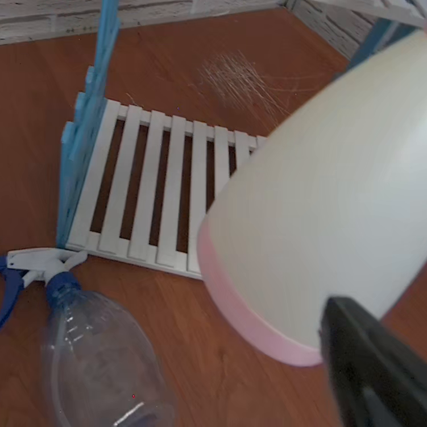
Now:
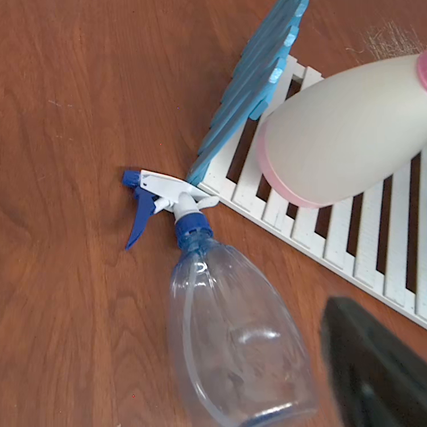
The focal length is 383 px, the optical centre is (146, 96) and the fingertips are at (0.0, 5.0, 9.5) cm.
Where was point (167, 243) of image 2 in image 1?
[43, 311]
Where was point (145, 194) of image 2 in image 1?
[13, 273]
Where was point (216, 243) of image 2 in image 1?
[82, 293]
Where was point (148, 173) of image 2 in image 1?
[15, 252]
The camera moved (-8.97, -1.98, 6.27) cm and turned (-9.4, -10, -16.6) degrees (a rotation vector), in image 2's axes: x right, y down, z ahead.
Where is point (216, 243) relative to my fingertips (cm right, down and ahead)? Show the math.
Match in image 1: (82, 293)
Lens distortion: small
With the camera's turn undone = (82, 293) rotated by (9.4, 10, 16.6) degrees = (110, 202)
Disparity in x = 110 - 216 = -106 px
Pixels from centre = 110 - 146 = -36 px
Depth = (focal length · move right - pixels from centre · move ahead) / disparity = (383 · (-8.97) - (-36) · 6.27) / (-106) = (-3435.51 - (-225.72)) / (-106) = -3209.79 / (-106) = 30.3 cm
Right of the camera ≈ 5.6 cm
Down from the camera ≈ 10.8 cm
Offset = (right, down, depth) - fingertips = (5.6, 10.8, 30.3) - (0.0, 5.0, 9.5) = (5.6, 5.8, 20.8) cm
Between the fingers? no
